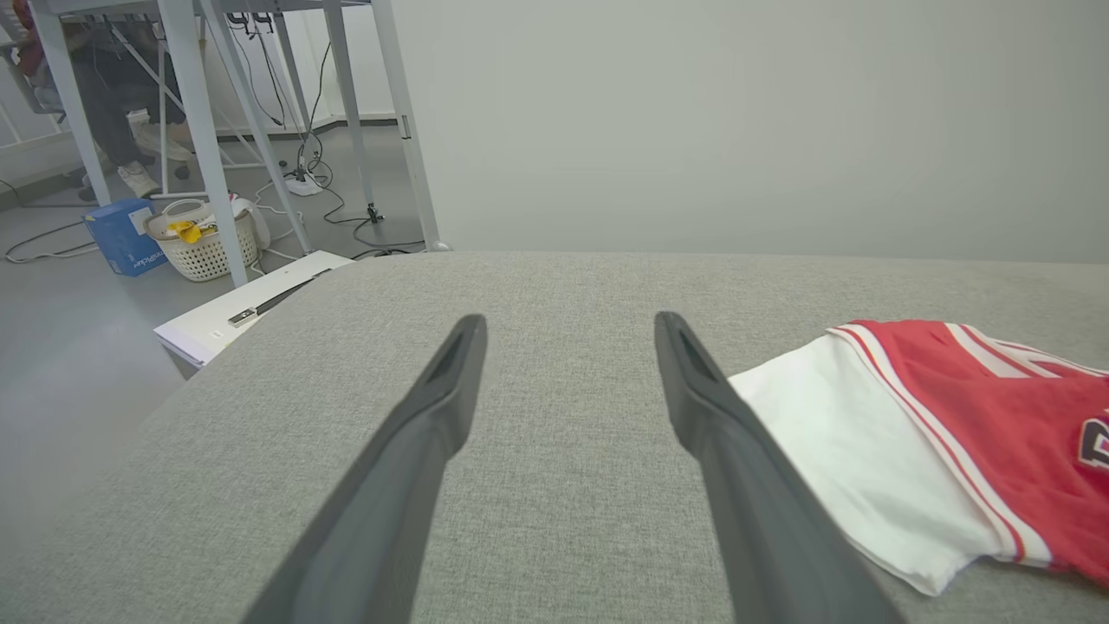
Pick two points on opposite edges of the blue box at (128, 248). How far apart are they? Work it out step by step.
Actual size ≈ 19.1 cm
Edge pixels: (115, 203), (137, 275)
Apparent size = √((137 − 115)² + (275 − 203)²) = 75 px
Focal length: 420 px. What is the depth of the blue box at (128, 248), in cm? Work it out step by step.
Distance from the camera = focal length × actual size / apparent size = 420 × 19.1 / 75 = 107.0 cm
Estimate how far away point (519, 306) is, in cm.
32.2
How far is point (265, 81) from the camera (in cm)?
181.8
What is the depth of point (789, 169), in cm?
53.5
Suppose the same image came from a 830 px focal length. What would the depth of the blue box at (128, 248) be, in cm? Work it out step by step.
Distance from the camera = focal length × actual size / apparent size = 830 × 19.1 / 75 = 211.4 cm
